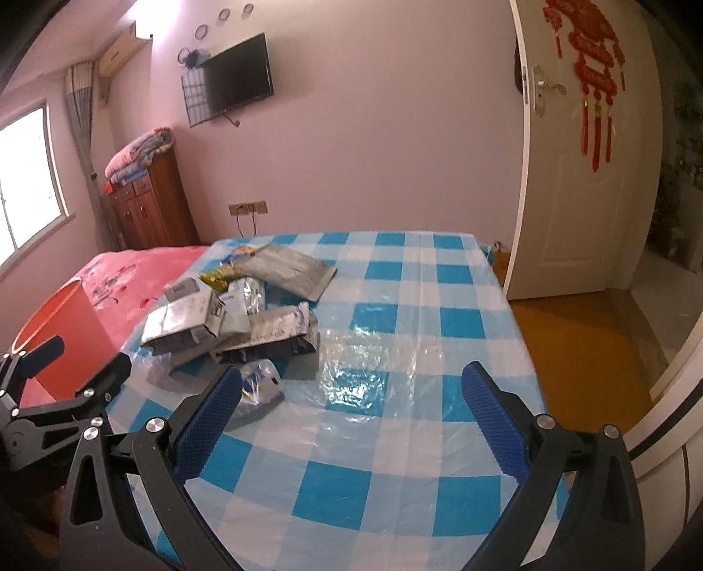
Give me the depth of the point at (258, 383). Answer: Approximately 25.7 cm.
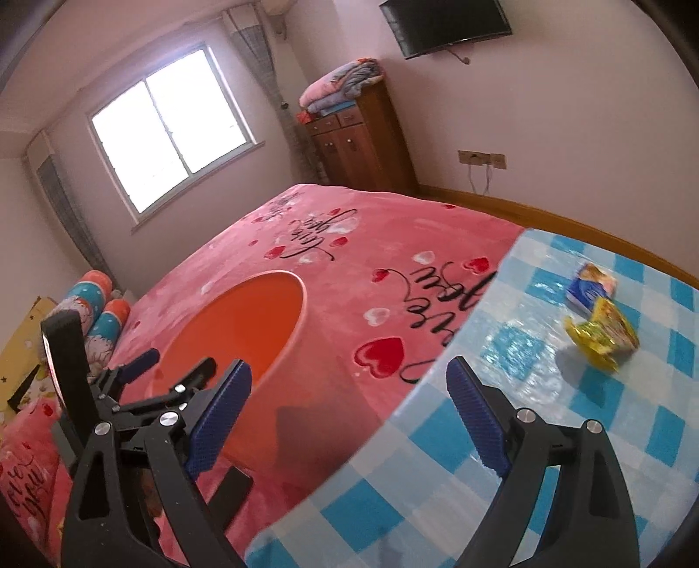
Give me the depth of the point at (281, 154). Answer: Approximately 239.4 cm.
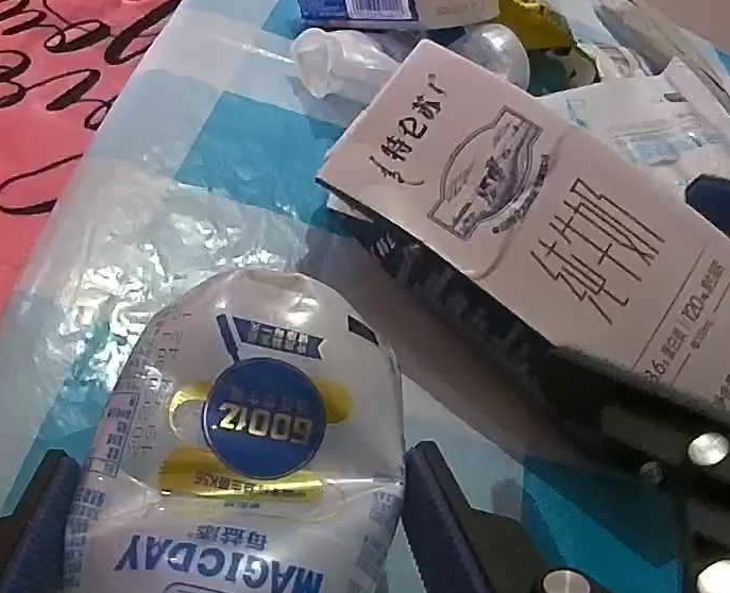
Give me the depth of the point at (375, 254). Answer: Approximately 18.5 cm.
